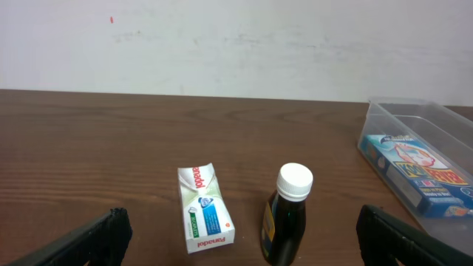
fingertip-to-white Panadol box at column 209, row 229 distance: 17cm
Cam-frame gripper up/down to face the bottle: down
forward TCP travel left to the bottle: 9cm
